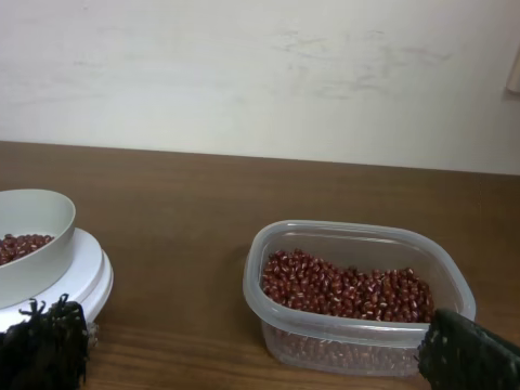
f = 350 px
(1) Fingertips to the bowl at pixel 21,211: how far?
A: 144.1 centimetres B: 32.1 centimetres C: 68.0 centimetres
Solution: B
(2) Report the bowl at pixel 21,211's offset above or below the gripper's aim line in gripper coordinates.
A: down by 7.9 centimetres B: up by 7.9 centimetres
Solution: A
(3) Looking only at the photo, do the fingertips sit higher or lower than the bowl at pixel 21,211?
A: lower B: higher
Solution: A
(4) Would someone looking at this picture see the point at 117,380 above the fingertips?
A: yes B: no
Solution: B
